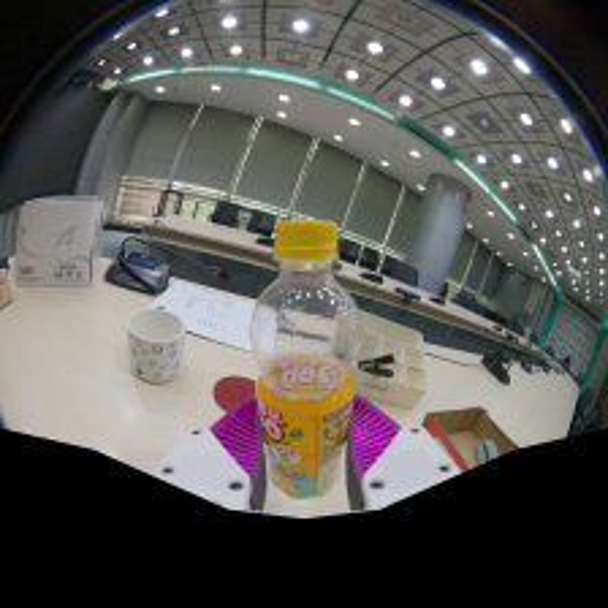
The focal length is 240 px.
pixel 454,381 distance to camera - 621mm
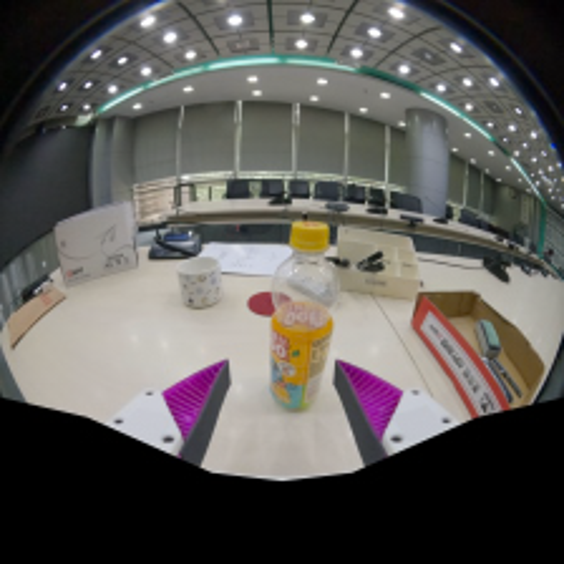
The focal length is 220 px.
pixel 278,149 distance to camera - 4583mm
